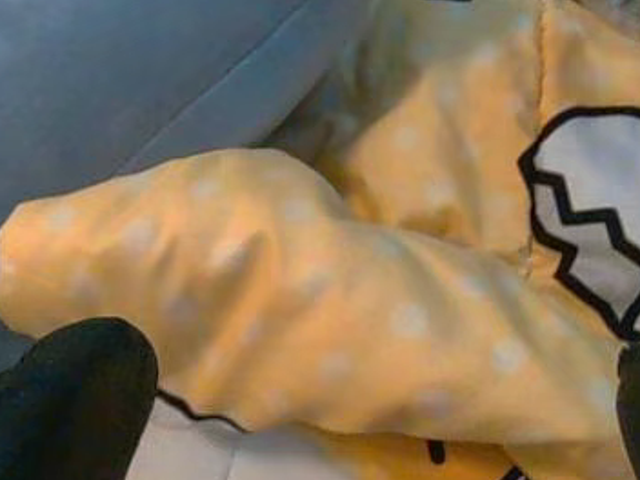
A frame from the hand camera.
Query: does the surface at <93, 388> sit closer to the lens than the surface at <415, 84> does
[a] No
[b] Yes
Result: [b] Yes
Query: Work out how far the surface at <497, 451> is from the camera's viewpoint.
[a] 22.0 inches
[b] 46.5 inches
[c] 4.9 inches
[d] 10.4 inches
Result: [d] 10.4 inches
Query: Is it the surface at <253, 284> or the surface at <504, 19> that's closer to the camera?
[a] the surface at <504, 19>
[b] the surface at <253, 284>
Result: [b] the surface at <253, 284>
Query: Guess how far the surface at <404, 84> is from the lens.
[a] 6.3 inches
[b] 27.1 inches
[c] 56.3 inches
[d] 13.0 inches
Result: [d] 13.0 inches
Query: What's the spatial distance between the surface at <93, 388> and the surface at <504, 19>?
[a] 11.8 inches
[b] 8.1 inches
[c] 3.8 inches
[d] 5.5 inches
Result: [a] 11.8 inches
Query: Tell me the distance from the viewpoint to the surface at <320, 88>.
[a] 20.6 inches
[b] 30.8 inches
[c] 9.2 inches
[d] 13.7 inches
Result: [d] 13.7 inches
